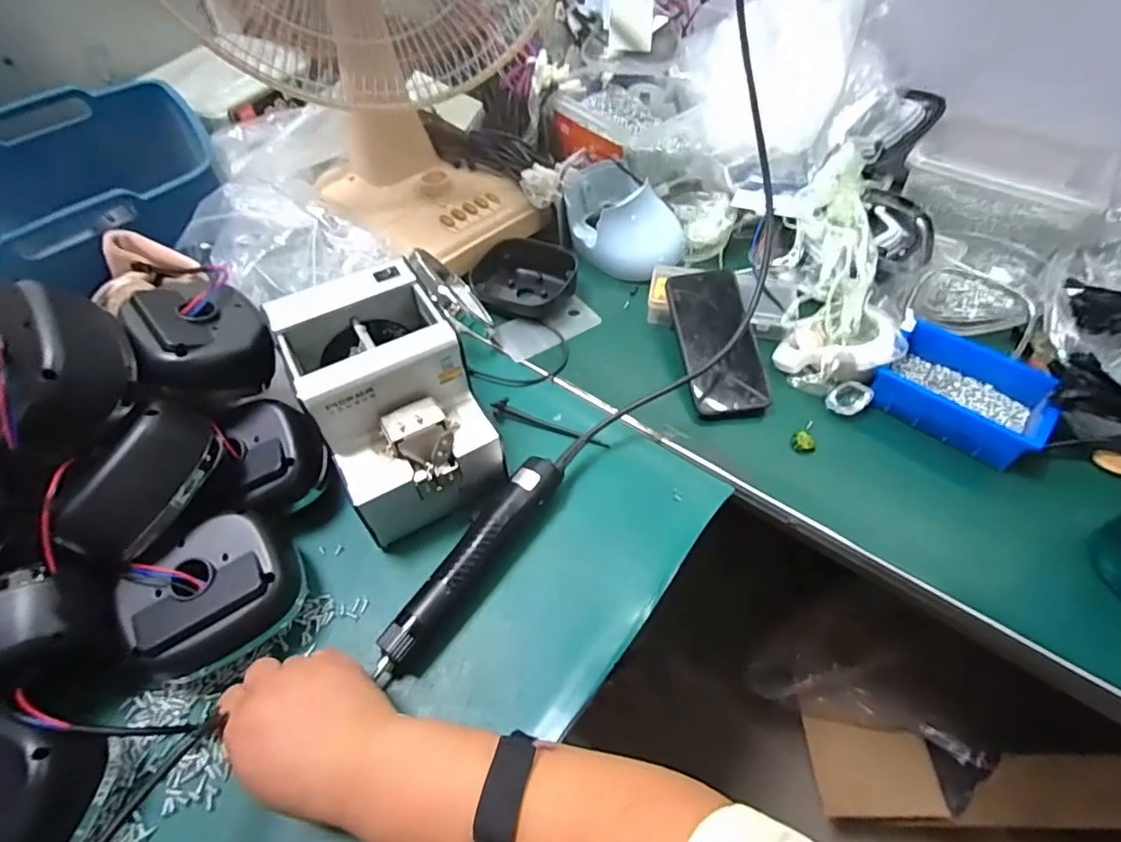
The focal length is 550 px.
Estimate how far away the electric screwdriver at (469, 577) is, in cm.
45.4
